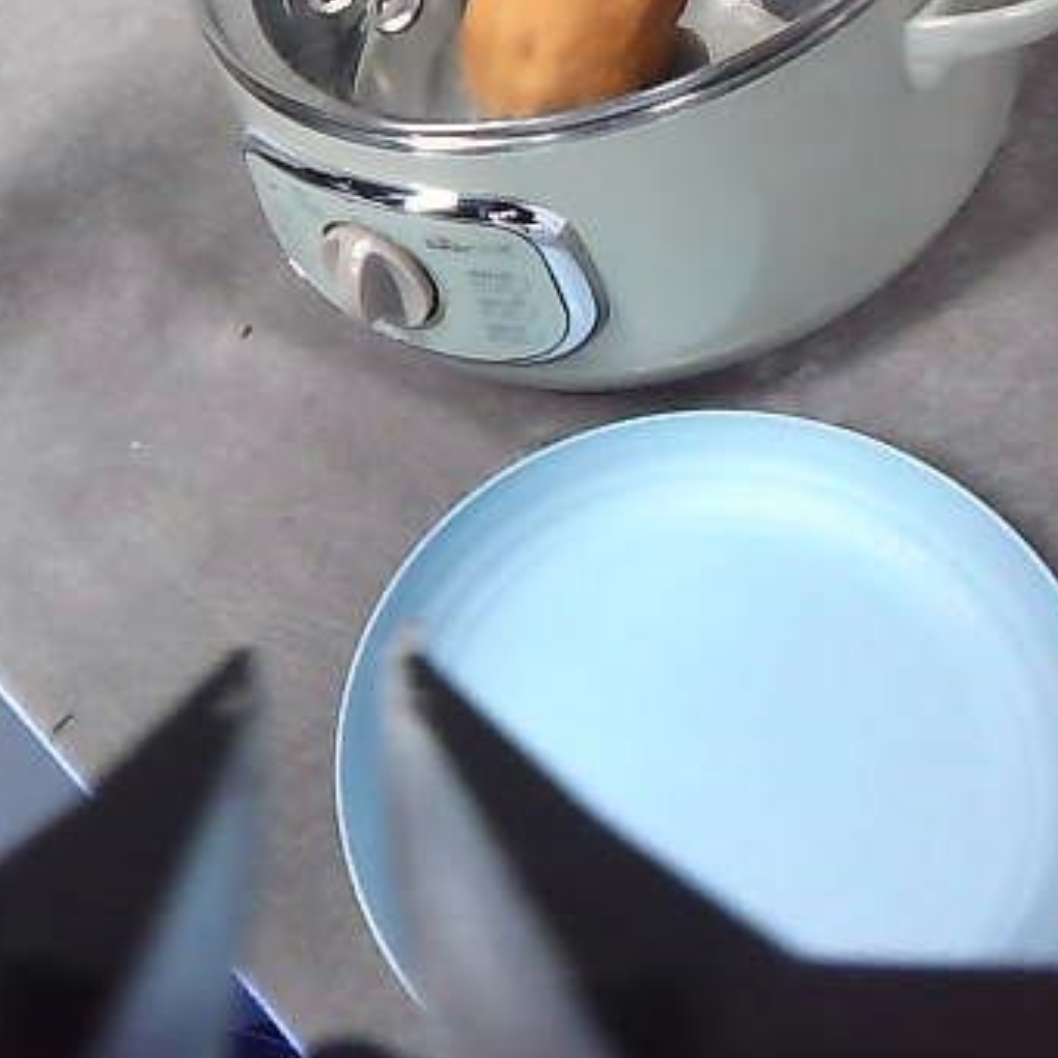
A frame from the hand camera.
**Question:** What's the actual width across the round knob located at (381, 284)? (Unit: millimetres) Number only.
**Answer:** 38

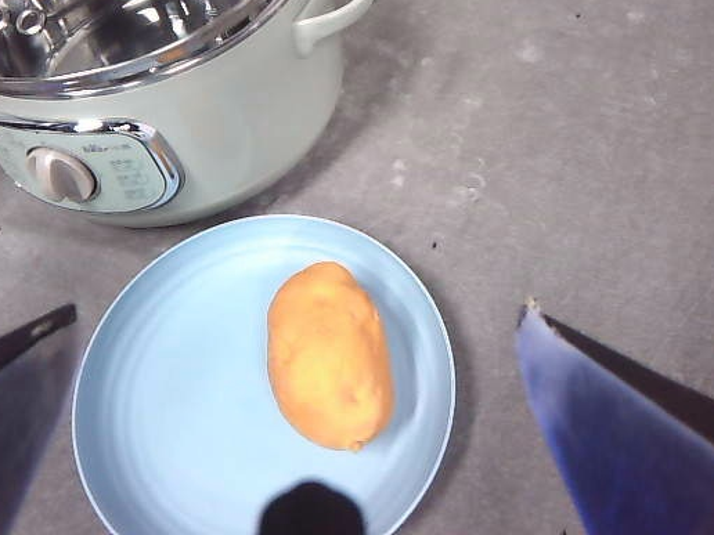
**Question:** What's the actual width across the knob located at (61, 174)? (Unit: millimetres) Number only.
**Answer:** 41

